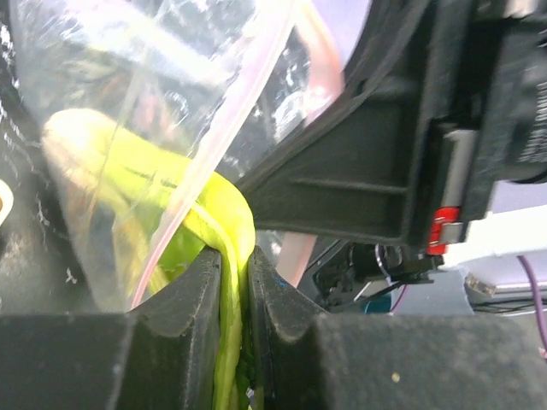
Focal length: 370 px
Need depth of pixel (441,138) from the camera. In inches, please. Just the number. 5.4
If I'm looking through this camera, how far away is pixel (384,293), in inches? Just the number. 24.1
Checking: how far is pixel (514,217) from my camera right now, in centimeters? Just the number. 43.4
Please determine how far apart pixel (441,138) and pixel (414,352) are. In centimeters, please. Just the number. 12.1
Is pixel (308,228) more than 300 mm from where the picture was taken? no
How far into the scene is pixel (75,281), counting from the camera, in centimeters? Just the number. 35.6
